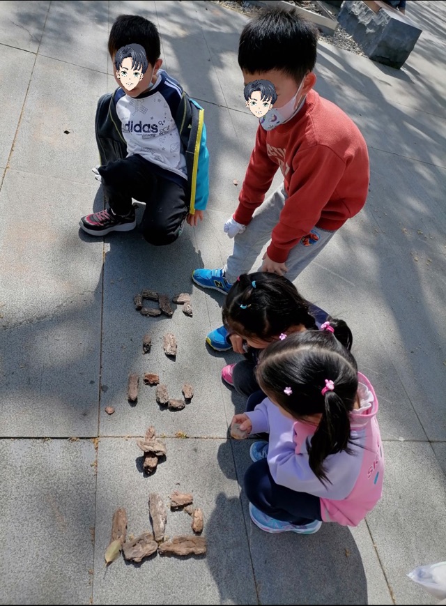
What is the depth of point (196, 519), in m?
1.761
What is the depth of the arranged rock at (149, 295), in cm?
252.3
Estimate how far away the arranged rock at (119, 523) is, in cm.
168.5
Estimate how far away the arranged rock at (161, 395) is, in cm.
210.5
